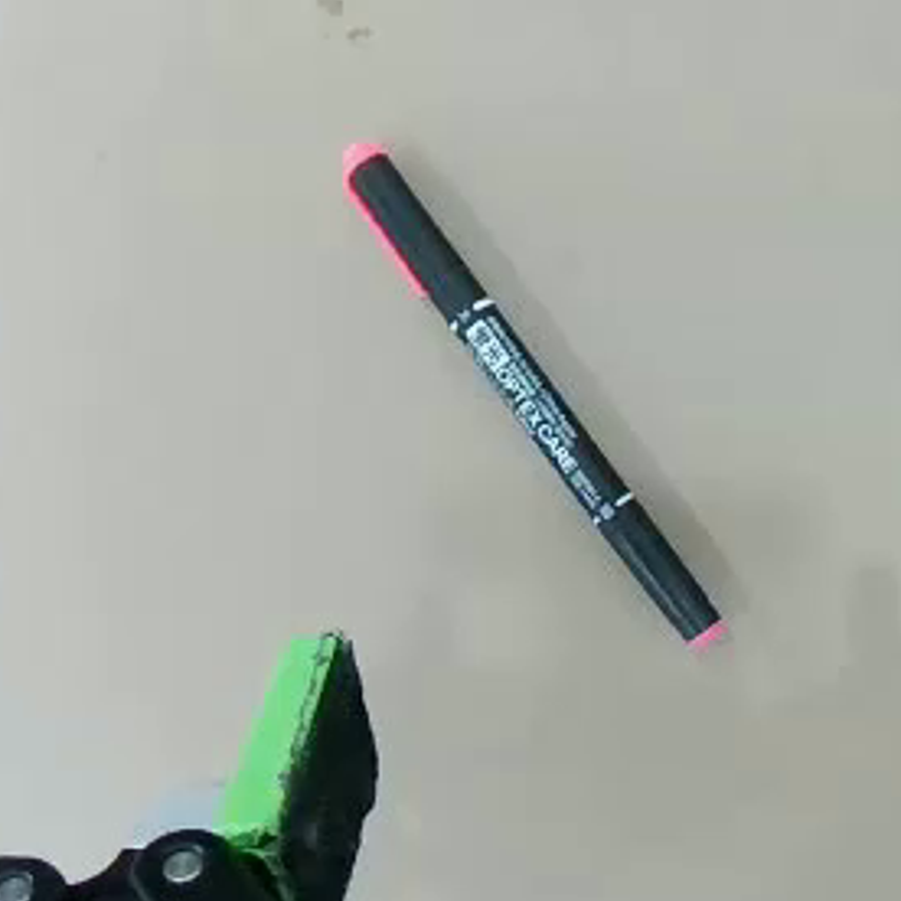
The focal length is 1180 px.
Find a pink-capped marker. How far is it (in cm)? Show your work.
Pixel: (416, 243)
Opposite edges: (347, 147), (707, 644)
Span in pixels = √((707 - 347)² + (644 - 147)²) = 614 px
Real span ≈ 13.8 cm
Distance = focal length × real span / span in pixels = 1180 × 13.8 / 614 = 26.5 cm
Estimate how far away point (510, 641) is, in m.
0.250
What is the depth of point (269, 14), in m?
0.276
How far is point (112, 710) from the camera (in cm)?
26.5
